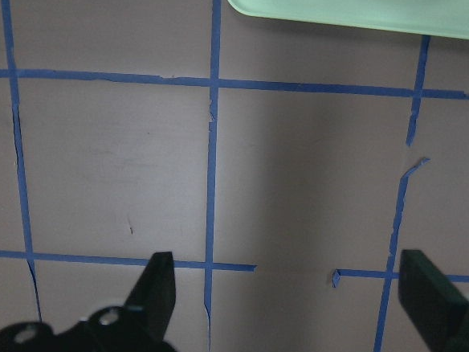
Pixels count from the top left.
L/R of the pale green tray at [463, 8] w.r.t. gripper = right
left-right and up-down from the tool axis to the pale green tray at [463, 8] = right by 0.207 meters / up by 0.160 meters
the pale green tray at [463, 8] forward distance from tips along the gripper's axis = 0.294 meters
